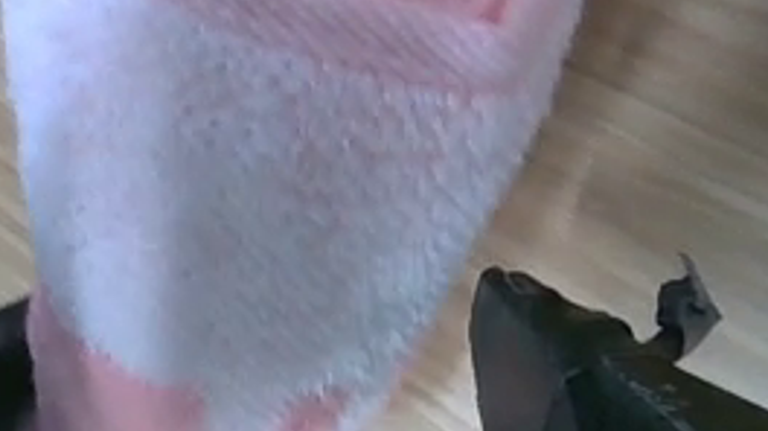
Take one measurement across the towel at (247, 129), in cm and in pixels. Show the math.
True size ≈ 5.7 cm
Edges: (18, 138), (541, 118)
Size in the image = √((541 − 18)² + (138 − 118)²) = 523 px
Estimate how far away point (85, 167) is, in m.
0.121
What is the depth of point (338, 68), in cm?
10.7
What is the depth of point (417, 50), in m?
0.108
